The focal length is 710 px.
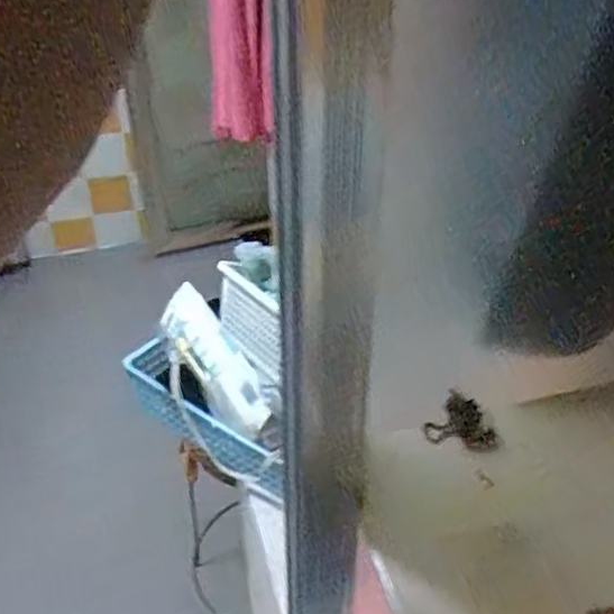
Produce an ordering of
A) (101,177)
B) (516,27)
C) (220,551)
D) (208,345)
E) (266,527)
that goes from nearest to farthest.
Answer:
(516,27) → (266,527) → (208,345) → (220,551) → (101,177)

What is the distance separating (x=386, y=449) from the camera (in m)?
0.45

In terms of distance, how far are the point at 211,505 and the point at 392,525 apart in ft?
4.05

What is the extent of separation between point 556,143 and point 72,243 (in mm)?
2177

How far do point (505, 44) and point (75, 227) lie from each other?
2.08 meters

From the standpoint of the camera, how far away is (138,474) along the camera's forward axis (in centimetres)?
168.3

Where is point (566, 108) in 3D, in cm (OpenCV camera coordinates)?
(13.2, -10.1, 35.9)

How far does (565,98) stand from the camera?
353 mm

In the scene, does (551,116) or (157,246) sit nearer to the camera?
(551,116)

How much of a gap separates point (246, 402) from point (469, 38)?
2.104ft

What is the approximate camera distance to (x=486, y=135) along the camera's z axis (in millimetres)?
344

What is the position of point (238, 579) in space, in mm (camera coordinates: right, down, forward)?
(-147, 585, 1541)

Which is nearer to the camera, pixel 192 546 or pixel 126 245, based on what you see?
pixel 192 546

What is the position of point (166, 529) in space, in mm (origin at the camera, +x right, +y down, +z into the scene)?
(-319, 505, 1636)

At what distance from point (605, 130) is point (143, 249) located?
2.15 meters

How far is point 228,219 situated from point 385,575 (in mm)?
1956

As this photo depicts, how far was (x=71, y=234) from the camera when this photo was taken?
2.28 meters

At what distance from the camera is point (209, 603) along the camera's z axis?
152.8 centimetres

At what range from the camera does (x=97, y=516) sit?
167.1 cm

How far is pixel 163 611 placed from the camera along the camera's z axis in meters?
1.54

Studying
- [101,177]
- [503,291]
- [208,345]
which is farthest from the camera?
[101,177]

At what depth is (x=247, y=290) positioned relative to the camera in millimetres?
890
